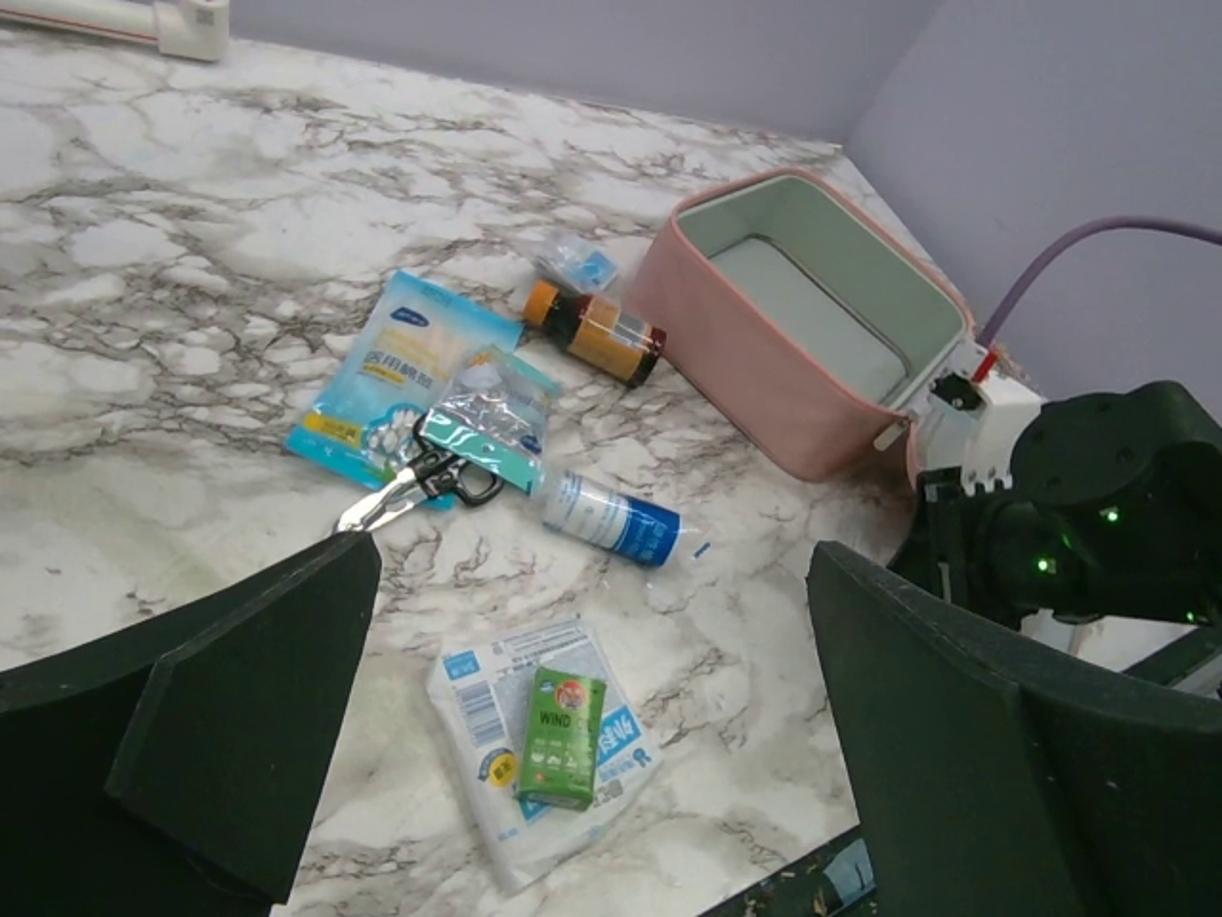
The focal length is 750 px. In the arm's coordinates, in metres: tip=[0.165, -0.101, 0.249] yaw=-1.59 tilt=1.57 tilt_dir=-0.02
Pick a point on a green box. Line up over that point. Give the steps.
Green box: pixel (566, 702)
Spot straight below the gripper: (388, 843)
Error right in the picture ≈ 0.066 m
Error up in the picture ≈ 0.060 m
Picture right, in the arm's axes = (cos(yaw), sin(yaw)) = (cos(-1.59), sin(-1.59)) = (-0.019, -1.000)
Picture up, in the arm's axes = (-sin(yaw), cos(yaw)) = (1.000, -0.019)
Move = error right × picture right + error up × picture up = 0.066 × (-0.019, -1.000) + 0.060 × (1.000, -0.019) = (0.059, -0.067) m
New position = tip + move = (0.165, -0.101) + (0.059, -0.067) = (0.224, -0.168) m
Distance to move = √(0.059² + (-0.067)²) = 0.089 m
Lined up already (within 0.02 m)? 0.089 ≥ 0.02, so no
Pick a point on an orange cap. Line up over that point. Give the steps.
Orange cap: pixel (545, 295)
Spot straight below the gripper: (388, 843)
Error right in the picture ≈ 0.035 m
Error up in the picture ≈ 0.342 m
Picture right, in the arm's axes = (cos(yaw), sin(yaw)) = (cos(-1.59), sin(-1.59)) = (-0.019, -1.000)
Picture up, in the arm's axes = (-sin(yaw), cos(yaw)) = (1.000, -0.019)
Move = error right × picture right + error up × picture up = 0.035 × (-0.019, -1.000) + 0.342 × (1.000, -0.019) = (0.341, -0.041) m
New position = tip + move = (0.165, -0.101) + (0.341, -0.041) = (0.506, -0.142) m
Distance to move = √(0.341² + (-0.041)²) = 0.343 m
Lined up already (within 0.02 m)? 0.343 ≥ 0.02, so no
